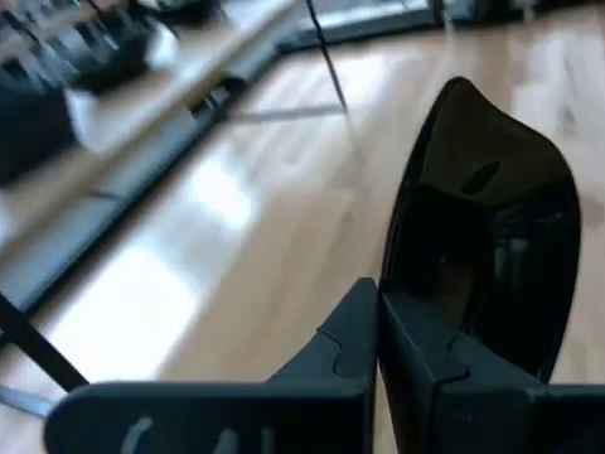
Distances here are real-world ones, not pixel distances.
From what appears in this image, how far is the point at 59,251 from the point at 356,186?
0.323 meters

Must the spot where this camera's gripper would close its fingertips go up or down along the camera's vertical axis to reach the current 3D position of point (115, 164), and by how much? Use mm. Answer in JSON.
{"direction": "up", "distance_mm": 58}

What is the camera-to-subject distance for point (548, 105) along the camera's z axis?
1.275ft

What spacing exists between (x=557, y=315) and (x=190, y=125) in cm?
56.4

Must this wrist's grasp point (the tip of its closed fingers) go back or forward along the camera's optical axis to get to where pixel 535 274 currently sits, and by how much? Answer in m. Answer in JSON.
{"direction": "forward", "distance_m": 0.023}

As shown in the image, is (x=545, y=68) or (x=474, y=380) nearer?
(x=474, y=380)

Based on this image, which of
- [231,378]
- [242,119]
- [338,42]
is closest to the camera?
[231,378]

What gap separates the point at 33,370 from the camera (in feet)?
1.199

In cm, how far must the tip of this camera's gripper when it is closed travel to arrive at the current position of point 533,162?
7.0

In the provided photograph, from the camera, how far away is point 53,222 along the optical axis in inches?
9.19

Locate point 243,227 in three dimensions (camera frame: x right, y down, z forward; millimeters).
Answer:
(-57, 1, 414)

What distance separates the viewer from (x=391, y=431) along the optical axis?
224 millimetres

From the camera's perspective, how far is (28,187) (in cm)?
25.8

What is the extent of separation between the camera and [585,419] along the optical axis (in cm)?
3.3

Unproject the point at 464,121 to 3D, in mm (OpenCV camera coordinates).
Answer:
(47, -30, 113)

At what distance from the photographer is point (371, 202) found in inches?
14.72

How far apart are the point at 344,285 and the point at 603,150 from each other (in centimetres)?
24.6

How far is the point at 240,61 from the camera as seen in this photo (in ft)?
1.168

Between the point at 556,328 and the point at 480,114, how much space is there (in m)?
0.079

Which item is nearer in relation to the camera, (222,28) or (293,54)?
(222,28)

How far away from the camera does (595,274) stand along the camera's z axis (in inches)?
9.58

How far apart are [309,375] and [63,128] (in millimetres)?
279

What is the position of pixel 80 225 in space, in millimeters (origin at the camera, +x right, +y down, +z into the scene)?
(-249, -2, 486)

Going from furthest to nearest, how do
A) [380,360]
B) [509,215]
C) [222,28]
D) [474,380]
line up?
[222,28] > [509,215] > [380,360] > [474,380]

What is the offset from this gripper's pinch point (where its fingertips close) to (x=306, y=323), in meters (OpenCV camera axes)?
(-0.018, 0.050, 0.192)

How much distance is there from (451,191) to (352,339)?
0.214 feet
